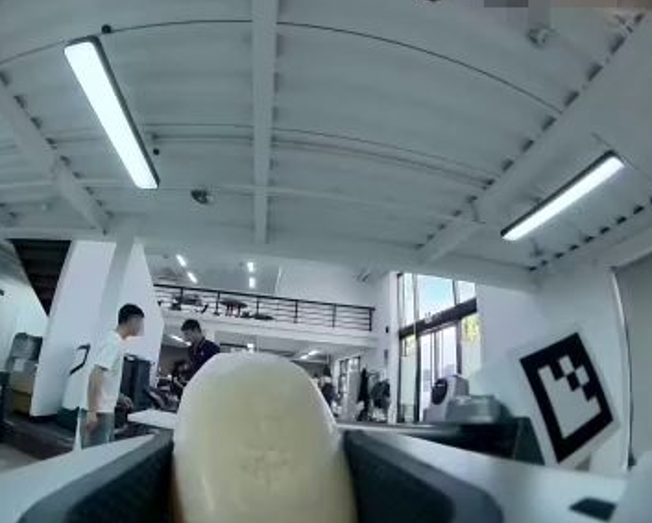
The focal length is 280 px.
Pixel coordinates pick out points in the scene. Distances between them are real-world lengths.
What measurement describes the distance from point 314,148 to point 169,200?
1579mm

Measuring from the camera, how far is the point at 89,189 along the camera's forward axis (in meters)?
2.21

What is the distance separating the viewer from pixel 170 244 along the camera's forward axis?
9.221ft

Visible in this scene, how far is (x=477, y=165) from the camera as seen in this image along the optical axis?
2.15 m

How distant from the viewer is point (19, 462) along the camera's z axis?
116.1 cm

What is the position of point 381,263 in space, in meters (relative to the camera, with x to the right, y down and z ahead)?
(0.633, 0.017, 3.265)

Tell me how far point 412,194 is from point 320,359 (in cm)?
548.6

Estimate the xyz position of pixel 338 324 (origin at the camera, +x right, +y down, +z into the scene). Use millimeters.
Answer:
(344, 1522, 6786)

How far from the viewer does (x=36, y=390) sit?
1.78 metres

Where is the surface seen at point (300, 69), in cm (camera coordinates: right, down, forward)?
(-9.8, -110.2, 147.4)

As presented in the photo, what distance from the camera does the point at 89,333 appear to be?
2697 mm

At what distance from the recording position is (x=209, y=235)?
9.457 ft

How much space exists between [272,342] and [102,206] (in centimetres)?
507.1

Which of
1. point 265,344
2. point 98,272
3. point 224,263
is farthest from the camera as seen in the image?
point 265,344

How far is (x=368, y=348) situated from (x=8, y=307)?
25.766 ft

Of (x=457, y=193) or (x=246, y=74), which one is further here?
(x=457, y=193)

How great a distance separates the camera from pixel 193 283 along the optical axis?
5.74 metres

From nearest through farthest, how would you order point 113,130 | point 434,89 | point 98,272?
1. point 113,130
2. point 434,89
3. point 98,272

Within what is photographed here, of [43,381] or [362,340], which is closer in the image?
[43,381]

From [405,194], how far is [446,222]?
68.2 cm

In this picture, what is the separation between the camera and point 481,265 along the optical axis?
11.880 ft

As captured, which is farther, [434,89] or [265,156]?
[265,156]

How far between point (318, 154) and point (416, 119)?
0.73 meters
